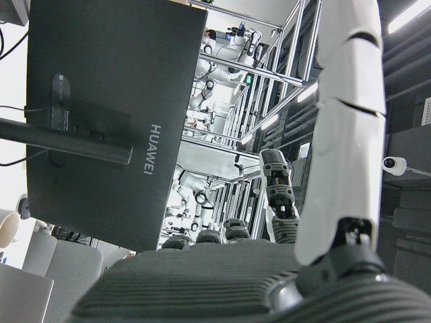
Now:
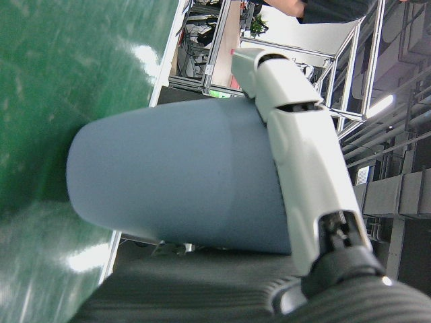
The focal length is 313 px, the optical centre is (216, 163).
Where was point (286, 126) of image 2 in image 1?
moved
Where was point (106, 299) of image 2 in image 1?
on the gripper
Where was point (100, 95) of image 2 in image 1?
out of view
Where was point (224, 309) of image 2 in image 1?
on the gripper
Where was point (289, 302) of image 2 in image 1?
on the gripper
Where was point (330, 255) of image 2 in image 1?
on the gripper
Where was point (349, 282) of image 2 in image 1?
on the gripper
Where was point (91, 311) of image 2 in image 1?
on the gripper
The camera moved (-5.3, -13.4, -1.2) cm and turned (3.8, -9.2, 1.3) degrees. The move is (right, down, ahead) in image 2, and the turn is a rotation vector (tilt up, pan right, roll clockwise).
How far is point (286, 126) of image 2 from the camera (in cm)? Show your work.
Match in image 1: it moved, so can't triangulate
Depth by eye ≈ 9.9 cm
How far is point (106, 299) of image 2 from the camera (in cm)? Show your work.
Match in image 1: it moves with the camera, so can't triangulate
Depth by eye ≈ 9.1 cm
